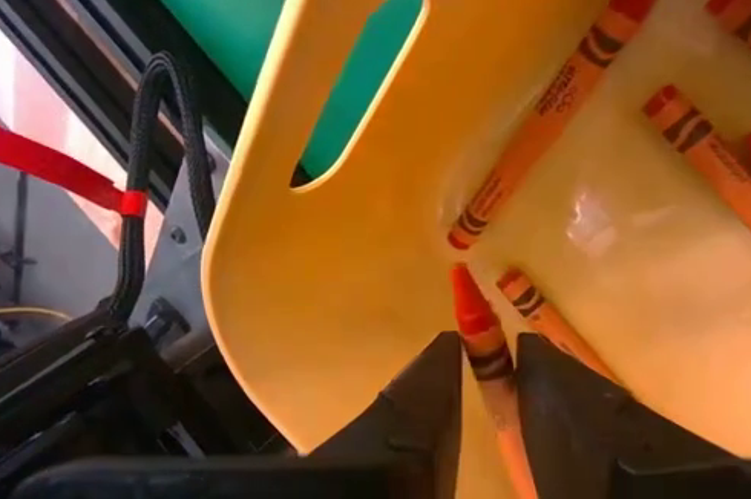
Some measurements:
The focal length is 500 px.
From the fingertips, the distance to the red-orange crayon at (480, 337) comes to 1.2 cm.
